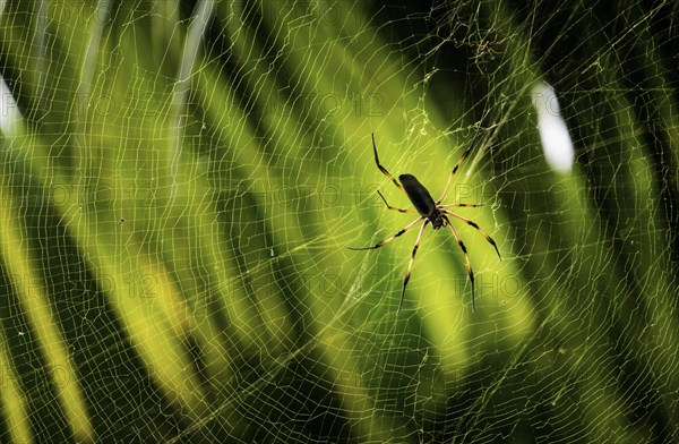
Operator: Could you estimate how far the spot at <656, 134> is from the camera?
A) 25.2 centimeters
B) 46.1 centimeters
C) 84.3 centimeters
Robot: B
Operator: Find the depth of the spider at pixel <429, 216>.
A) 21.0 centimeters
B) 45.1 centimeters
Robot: B
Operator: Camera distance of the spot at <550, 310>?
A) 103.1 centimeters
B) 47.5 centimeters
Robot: B
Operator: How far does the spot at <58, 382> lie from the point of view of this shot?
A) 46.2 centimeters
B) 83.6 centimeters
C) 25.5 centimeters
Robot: A
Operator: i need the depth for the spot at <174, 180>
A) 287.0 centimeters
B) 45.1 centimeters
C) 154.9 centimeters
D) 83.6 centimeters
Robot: B
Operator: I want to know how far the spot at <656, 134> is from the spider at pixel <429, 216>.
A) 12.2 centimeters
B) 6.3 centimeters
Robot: A
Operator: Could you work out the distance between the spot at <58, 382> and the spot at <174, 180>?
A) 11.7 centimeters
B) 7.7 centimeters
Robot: A
